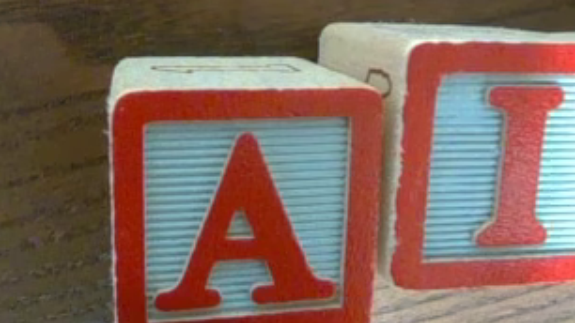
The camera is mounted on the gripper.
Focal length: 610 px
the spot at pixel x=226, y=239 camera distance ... 67 millimetres
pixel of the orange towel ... no orange towel in this image
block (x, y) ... x=248, y=224
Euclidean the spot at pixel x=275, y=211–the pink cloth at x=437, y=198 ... not found
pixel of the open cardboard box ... not in the image
